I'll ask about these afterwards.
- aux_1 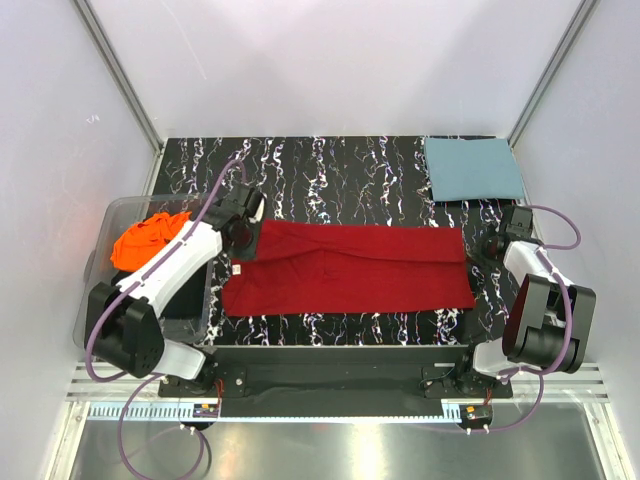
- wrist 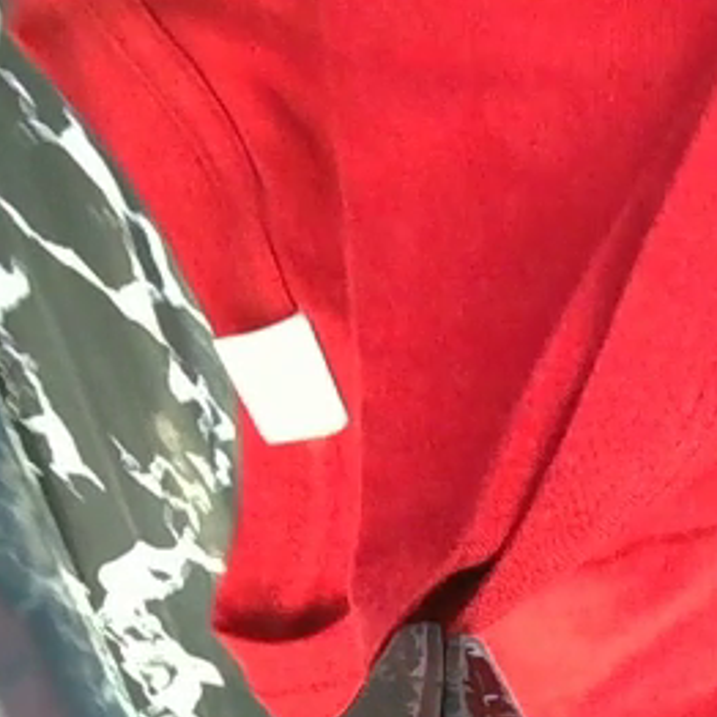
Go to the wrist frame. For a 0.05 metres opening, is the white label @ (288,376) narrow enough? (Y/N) Y
